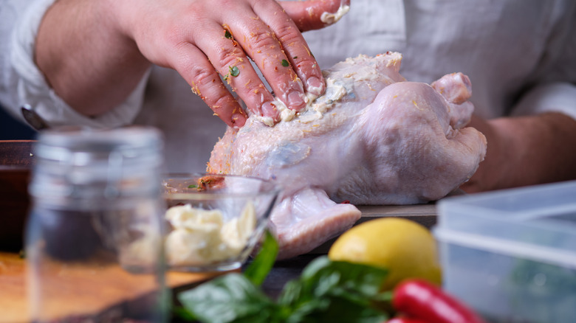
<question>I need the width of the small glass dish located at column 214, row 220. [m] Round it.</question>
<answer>I'd put it at 0.09 m.</answer>
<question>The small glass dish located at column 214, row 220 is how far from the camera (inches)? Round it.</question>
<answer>I'd say 22 in.</answer>
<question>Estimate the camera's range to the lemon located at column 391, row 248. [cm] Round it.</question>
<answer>Somewhere near 52 cm.</answer>
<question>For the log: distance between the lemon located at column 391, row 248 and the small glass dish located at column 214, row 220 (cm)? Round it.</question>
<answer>Estimated: 13 cm.</answer>
